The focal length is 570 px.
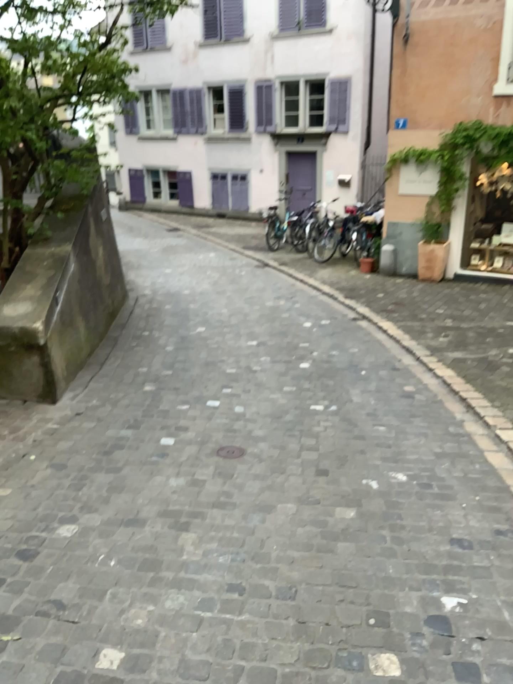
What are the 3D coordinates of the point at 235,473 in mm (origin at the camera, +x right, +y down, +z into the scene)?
(-111, 757, 3129)

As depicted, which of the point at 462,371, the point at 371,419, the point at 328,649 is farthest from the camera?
the point at 462,371

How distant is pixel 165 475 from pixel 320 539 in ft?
3.16

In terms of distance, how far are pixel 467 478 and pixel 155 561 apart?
5.69 feet

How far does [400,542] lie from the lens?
2.52 metres

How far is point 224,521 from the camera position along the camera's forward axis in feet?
8.78

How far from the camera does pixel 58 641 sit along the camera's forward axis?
1963mm

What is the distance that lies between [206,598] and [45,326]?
2.45 meters

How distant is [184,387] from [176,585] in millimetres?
2190

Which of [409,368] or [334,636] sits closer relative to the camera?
[334,636]

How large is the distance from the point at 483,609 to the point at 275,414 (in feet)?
6.69

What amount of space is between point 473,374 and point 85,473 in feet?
10.2

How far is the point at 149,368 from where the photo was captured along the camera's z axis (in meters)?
4.62

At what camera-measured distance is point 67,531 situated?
2.57m

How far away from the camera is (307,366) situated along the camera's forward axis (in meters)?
4.78

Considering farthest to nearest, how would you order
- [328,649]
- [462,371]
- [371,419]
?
[462,371], [371,419], [328,649]

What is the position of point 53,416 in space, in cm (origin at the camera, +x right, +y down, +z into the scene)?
(-136, 55, 384)

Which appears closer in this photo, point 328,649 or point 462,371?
point 328,649

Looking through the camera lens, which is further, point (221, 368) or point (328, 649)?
point (221, 368)

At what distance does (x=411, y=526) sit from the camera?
8.66ft

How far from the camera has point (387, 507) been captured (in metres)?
2.80

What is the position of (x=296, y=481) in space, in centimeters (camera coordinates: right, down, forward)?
(22, 78, 306)

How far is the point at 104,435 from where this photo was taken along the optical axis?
356 cm
